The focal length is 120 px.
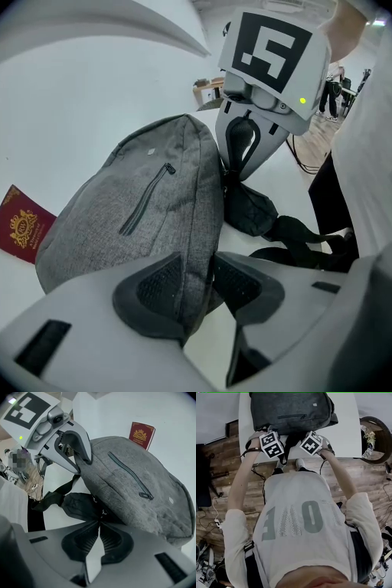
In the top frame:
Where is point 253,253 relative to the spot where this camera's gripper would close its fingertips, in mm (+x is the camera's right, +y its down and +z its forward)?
(59, 18, 14)

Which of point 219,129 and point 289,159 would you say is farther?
point 289,159

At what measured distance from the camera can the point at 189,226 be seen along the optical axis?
12.2cm

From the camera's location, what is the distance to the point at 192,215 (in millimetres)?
129

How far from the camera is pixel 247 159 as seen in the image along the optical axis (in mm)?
144

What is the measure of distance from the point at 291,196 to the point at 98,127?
0.640 metres

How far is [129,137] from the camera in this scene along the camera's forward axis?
307 millimetres

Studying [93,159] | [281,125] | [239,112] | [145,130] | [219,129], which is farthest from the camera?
[93,159]

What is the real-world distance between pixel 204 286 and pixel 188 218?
7.6cm

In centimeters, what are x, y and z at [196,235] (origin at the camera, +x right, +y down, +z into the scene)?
(0.0, 4.0, 11.4)

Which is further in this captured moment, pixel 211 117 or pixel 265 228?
pixel 211 117

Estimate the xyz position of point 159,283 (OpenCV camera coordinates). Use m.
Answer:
(-0.027, 0.063, 0.070)

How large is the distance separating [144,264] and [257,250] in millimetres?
125

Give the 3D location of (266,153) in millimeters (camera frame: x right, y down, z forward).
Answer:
(85, -52, 122)

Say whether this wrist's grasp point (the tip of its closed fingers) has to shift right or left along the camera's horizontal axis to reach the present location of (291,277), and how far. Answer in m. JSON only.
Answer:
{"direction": "right", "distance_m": 0.044}

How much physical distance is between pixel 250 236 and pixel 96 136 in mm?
586

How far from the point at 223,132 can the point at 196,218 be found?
121mm

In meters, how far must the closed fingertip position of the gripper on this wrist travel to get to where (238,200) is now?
0.085

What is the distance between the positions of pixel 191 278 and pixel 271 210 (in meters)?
0.127

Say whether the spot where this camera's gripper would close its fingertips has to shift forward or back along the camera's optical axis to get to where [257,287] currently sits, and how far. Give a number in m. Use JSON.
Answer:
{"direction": "back", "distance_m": 0.058}

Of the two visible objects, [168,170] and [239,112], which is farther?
[168,170]

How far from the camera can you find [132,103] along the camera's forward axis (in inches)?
19.04

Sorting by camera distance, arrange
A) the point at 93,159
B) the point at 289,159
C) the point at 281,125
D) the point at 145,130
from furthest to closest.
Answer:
the point at 93,159 → the point at 145,130 → the point at 289,159 → the point at 281,125

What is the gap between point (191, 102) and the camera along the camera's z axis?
125.3 centimetres

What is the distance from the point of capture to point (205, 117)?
40.5 cm

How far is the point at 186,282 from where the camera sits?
10.5 cm

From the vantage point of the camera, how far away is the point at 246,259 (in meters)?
0.084
